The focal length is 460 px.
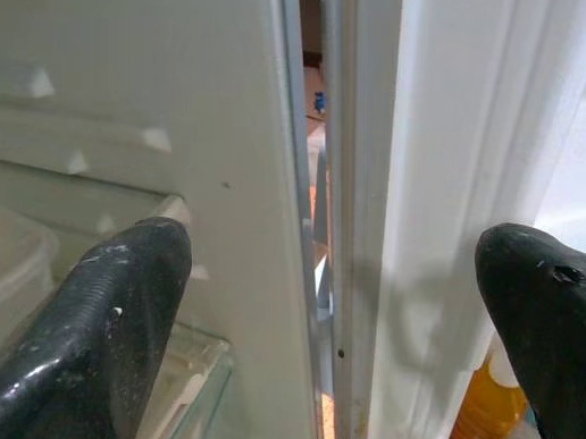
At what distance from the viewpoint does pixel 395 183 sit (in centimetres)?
25.4

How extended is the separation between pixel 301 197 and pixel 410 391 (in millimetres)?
193

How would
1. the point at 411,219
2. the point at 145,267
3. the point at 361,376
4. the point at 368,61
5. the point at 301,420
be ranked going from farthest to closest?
the point at 301,420 → the point at 361,376 → the point at 411,219 → the point at 368,61 → the point at 145,267

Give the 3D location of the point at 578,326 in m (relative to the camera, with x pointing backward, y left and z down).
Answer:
(-0.067, -0.042, 0.016)

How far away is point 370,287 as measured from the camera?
319 millimetres

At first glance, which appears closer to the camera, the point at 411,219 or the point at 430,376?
the point at 411,219

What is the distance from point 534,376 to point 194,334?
0.39 metres

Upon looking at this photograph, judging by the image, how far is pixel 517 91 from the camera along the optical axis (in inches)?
6.81

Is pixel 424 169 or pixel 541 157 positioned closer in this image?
pixel 541 157

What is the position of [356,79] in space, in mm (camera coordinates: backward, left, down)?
(-223, -30, -68)

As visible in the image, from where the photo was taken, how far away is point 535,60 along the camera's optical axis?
6.31 inches

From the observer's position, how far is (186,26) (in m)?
0.24

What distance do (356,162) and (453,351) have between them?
0.13 m

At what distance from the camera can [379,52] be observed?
0.681 feet

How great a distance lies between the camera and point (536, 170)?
0.18m

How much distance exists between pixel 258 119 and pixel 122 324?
209mm

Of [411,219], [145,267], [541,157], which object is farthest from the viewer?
[411,219]

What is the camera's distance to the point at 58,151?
0.34 m

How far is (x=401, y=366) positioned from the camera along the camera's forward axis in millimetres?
369

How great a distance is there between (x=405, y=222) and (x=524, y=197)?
0.09 metres

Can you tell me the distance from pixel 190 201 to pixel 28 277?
120 millimetres

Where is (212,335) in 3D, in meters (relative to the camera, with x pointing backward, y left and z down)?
(-0.431, 0.074, 0.107)

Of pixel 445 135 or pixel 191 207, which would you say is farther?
pixel 191 207
